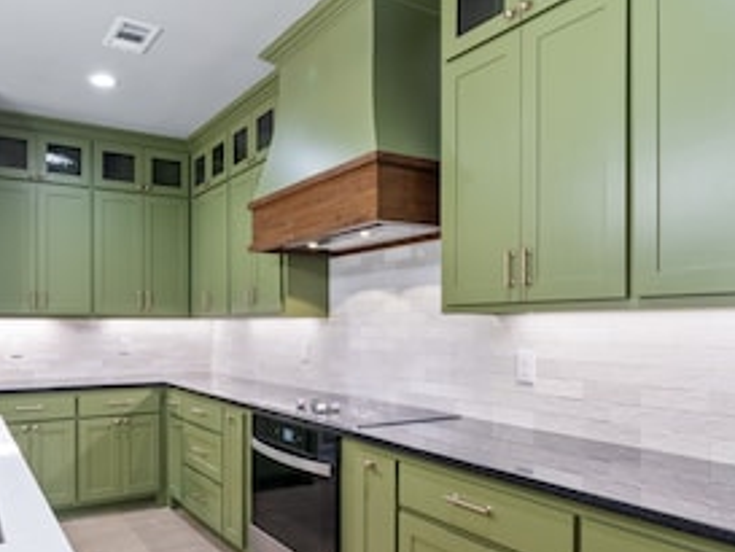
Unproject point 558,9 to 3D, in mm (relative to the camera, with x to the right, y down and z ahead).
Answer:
(546, -791, 2009)

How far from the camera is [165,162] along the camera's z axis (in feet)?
14.7

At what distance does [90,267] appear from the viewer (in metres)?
4.05

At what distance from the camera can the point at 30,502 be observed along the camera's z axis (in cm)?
116

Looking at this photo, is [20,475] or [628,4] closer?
[20,475]

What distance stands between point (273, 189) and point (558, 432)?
5.41ft

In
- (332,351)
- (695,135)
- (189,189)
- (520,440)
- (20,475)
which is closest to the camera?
(20,475)

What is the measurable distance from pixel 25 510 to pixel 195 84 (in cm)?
289

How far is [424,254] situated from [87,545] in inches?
99.3

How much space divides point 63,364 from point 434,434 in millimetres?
3184

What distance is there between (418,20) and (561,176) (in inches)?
42.7

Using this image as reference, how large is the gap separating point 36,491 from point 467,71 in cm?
192

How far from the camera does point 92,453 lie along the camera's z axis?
3.70 metres

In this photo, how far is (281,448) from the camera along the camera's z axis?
2674 mm

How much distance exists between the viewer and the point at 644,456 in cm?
196

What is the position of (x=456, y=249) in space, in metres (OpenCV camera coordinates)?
(0.29, -0.08, 2.27)

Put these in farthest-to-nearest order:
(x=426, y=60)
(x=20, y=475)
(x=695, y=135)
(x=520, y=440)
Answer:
1. (x=426, y=60)
2. (x=520, y=440)
3. (x=695, y=135)
4. (x=20, y=475)

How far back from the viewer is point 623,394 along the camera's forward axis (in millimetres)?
2120

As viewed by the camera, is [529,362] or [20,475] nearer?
[20,475]

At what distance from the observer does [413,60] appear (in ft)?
8.51

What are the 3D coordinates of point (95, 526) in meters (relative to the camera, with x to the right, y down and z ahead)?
(-1.75, 1.60, 3.50)

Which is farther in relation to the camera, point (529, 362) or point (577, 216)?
point (529, 362)

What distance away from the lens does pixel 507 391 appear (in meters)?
2.48
